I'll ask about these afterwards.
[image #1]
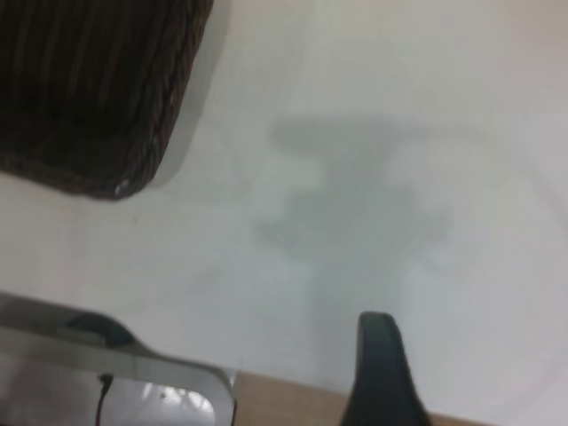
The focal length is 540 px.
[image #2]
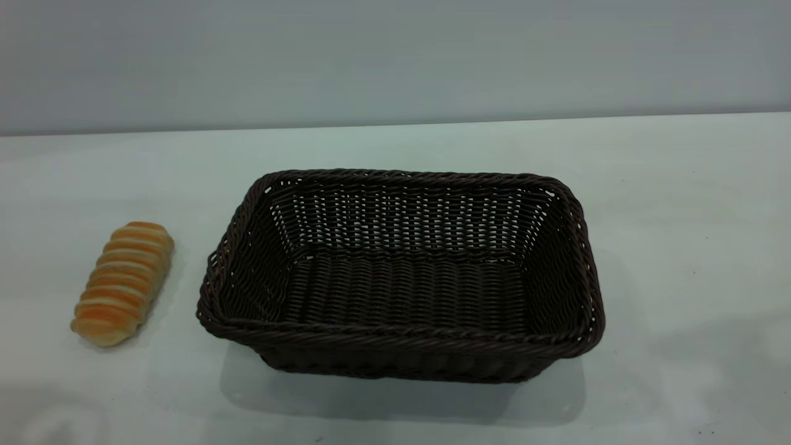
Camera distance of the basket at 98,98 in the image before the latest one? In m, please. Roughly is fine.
0.43
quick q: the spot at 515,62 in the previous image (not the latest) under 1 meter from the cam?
yes
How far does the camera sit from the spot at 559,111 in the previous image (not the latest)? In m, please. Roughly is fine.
0.46
